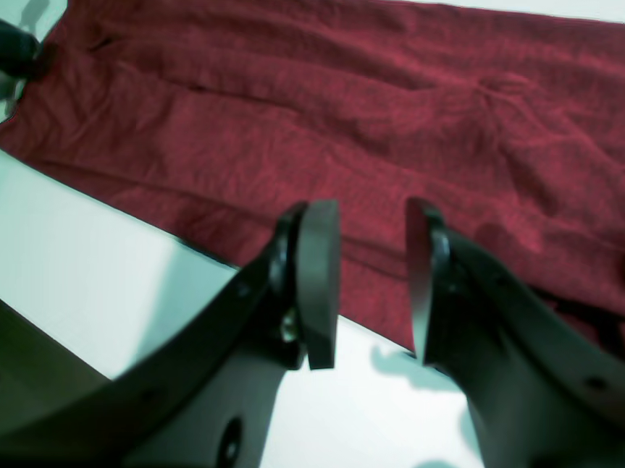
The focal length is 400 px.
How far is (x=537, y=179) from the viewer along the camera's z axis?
195 millimetres

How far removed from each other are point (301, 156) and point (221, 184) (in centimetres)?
6.1

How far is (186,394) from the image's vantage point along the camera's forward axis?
0.058 meters

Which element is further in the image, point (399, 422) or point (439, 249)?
point (399, 422)

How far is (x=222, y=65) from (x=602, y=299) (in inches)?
11.62

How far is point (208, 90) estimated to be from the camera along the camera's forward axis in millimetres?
315

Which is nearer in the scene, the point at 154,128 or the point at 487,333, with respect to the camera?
the point at 487,333

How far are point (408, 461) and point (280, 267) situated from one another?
171 millimetres

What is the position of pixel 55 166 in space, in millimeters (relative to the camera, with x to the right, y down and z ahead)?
(-209, -55, 361)

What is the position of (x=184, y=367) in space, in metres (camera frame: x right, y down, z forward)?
(-0.019, 0.021, 0.064)

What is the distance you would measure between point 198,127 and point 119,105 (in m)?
0.085

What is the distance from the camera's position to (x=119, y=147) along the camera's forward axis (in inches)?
13.29

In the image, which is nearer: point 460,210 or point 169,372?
point 169,372

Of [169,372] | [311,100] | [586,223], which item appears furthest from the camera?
[311,100]

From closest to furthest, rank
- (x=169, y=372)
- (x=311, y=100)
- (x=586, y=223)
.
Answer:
1. (x=169, y=372)
2. (x=586, y=223)
3. (x=311, y=100)

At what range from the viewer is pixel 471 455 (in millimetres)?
192

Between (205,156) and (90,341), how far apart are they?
0.511 ft

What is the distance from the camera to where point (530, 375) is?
5.6 cm

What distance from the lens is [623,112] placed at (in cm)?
19.2

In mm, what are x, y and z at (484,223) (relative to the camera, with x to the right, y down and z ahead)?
(93, -6, 205)

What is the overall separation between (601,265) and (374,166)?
13.7cm

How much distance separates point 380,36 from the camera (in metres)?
0.270

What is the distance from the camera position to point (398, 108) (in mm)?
247
